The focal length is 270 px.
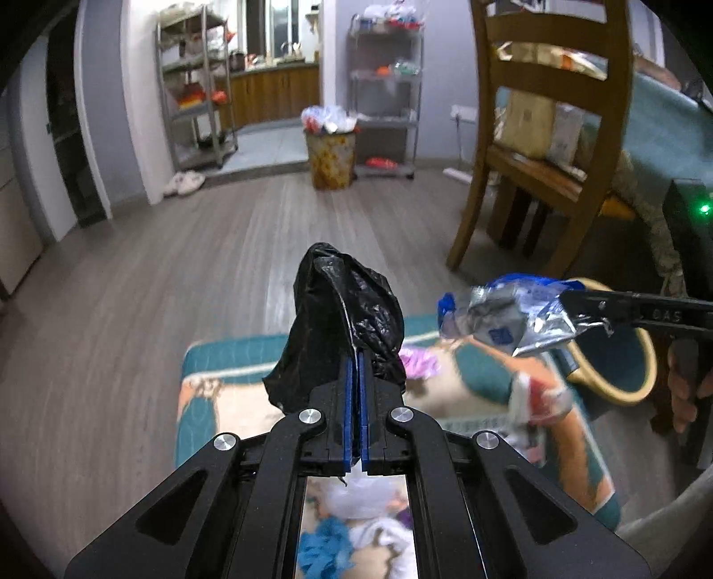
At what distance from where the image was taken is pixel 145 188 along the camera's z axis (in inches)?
46.83

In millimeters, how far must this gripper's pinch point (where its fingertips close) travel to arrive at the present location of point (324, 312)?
31

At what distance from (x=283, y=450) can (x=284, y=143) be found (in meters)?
2.433

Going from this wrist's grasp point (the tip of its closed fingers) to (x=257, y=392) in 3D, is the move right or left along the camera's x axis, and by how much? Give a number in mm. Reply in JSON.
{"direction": "left", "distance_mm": 116}

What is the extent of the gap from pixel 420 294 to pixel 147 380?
76.0 cm

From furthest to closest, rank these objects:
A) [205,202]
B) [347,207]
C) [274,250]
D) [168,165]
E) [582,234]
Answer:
1. [168,165]
2. [205,202]
3. [347,207]
4. [274,250]
5. [582,234]

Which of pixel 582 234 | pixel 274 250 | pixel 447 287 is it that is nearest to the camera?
pixel 582 234

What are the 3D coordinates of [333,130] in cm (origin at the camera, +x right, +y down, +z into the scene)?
(-10.0, -68.2, 99.7)

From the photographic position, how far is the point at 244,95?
2.216 meters

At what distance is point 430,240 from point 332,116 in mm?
709

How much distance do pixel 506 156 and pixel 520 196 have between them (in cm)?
34.9

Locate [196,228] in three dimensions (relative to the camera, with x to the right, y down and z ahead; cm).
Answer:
(-69.6, -28.5, 101.5)

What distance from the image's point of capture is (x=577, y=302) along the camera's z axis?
15.0 cm

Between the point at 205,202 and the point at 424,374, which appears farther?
the point at 205,202

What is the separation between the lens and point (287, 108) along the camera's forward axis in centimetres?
244.4

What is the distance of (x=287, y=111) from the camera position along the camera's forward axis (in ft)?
8.111

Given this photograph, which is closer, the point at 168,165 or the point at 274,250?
the point at 274,250

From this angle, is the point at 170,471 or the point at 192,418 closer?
the point at 192,418

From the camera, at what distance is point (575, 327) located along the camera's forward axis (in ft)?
0.518

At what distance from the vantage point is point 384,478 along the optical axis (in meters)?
0.227

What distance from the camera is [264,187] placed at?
129.3 cm

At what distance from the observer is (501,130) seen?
480 mm

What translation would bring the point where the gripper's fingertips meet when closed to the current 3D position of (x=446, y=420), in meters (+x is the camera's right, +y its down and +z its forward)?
(0.098, 0.104, 0.139)

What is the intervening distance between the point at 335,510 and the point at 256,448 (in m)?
0.209

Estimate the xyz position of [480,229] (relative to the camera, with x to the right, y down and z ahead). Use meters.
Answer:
(0.489, -0.258, 0.998)

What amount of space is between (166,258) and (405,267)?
88.2 centimetres

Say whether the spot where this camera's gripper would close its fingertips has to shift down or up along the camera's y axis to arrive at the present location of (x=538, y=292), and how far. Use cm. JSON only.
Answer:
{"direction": "up", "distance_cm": 3.6}
